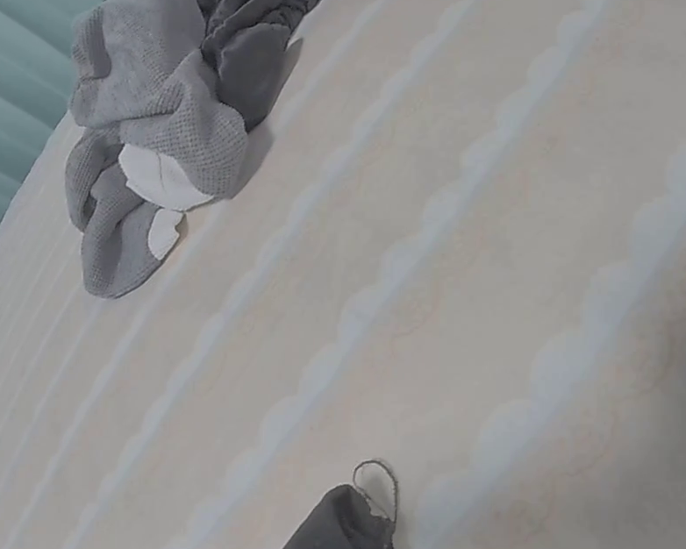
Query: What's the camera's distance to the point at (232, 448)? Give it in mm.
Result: 189 millimeters.
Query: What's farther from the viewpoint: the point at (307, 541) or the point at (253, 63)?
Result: The point at (253, 63).
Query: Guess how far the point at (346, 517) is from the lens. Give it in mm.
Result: 131 millimeters.
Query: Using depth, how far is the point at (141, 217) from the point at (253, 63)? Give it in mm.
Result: 137 millimeters.
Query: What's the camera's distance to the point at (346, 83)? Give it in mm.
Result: 283 millimeters.
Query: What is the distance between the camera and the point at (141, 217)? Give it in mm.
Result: 328 millimeters.
